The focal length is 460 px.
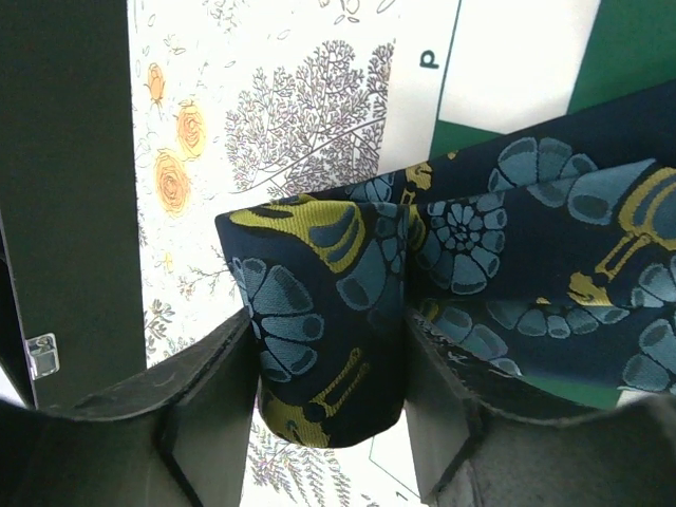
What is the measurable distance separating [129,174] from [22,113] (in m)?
0.07

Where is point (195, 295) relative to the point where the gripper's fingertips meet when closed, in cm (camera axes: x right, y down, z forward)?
(-8.4, 0.5, 12.5)

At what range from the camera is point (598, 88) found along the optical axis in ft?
0.37

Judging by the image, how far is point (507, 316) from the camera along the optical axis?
0.449 ft

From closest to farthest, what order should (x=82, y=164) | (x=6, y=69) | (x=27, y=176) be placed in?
1. (x=6, y=69)
2. (x=27, y=176)
3. (x=82, y=164)

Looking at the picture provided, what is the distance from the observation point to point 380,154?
162 mm

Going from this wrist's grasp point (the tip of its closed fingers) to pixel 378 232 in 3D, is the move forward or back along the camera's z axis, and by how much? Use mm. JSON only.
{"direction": "back", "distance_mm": 31}

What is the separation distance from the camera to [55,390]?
0.30m

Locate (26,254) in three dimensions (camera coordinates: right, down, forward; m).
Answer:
(-0.177, 0.000, 0.255)

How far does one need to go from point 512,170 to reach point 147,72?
213mm

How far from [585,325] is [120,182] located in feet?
0.88

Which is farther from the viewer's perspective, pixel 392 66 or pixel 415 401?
pixel 392 66

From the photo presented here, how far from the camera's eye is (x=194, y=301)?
0.907 feet

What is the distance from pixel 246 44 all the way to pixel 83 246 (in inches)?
6.64

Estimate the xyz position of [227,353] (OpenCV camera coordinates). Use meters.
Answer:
(-0.025, 0.022, 0.101)

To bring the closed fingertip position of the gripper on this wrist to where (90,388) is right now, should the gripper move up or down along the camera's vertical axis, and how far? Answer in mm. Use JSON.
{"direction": "down", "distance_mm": 75}

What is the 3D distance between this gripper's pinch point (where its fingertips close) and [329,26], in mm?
103

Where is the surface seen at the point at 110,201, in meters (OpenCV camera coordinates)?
(-0.142, -0.033, 0.283)

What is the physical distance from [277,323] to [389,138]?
77 millimetres

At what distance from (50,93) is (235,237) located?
0.19 metres

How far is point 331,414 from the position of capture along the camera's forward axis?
0.12 meters

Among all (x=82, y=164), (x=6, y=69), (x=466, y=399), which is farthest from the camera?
(x=82, y=164)

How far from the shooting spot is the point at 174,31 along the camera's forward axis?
0.740 ft

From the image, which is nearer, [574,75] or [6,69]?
[574,75]

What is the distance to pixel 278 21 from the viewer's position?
0.18 meters

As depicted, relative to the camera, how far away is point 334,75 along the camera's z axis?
16.7 centimetres
